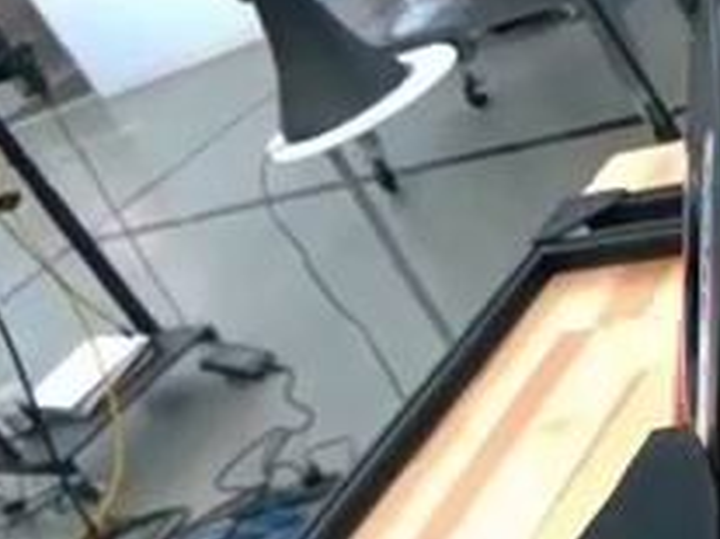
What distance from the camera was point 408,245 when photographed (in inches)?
125.00

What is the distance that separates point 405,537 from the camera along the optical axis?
2.248 ft

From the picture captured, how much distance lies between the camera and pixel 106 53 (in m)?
5.782

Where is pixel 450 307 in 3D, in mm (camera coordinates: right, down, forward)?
(223, 91, 2711)

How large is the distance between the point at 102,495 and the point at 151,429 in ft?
0.818

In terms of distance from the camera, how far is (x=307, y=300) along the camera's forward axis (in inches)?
129.96

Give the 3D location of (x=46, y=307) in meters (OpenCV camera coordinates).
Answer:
(-0.876, 0.113, 3.532)

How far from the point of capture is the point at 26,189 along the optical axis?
3.056 meters

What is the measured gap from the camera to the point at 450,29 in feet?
10.385

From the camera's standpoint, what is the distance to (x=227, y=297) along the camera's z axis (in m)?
3.616

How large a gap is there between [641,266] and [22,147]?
2.328m

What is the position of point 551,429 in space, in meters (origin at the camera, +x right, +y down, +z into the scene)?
(0.119, 0.099, 0.692)

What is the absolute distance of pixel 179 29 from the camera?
5652mm

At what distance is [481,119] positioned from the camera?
3788 mm

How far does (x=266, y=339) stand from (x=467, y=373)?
243.8 cm

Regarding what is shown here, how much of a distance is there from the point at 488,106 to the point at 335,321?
3.935ft
